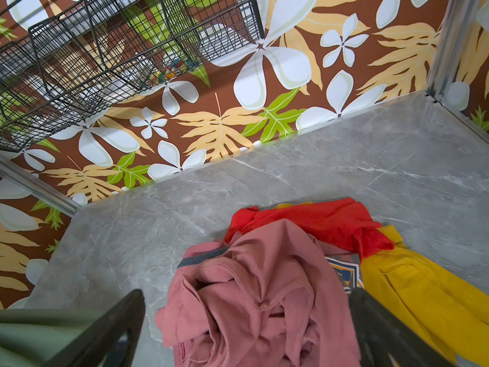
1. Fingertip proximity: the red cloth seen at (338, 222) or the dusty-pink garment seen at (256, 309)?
The dusty-pink garment
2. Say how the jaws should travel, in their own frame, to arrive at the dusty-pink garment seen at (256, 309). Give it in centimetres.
Right 1.4 cm, then down 11.7 cm, then forward 7.3 cm
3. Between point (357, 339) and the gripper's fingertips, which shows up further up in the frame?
The gripper's fingertips
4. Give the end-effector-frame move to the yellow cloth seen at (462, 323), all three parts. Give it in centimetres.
Right 24.4 cm, then down 14.5 cm, then forward 7.4 cm
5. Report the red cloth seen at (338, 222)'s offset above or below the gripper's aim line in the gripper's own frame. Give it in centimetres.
Down 9.8 cm
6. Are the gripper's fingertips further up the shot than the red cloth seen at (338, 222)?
No
